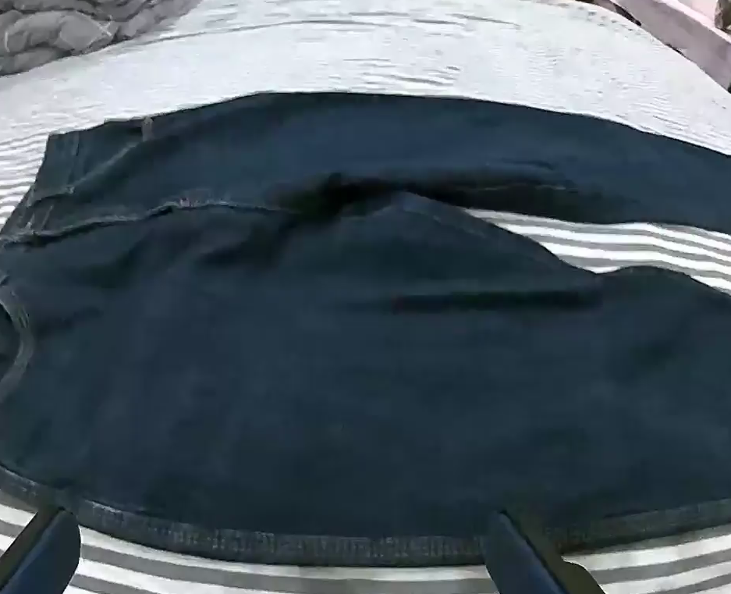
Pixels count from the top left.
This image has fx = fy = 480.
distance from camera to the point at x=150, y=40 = 73.5 cm
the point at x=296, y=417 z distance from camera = 23.9 cm
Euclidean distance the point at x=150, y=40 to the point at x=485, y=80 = 58.3 cm
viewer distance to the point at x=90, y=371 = 24.2 cm
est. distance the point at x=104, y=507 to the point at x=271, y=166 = 28.1 cm
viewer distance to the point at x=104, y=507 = 19.4 cm
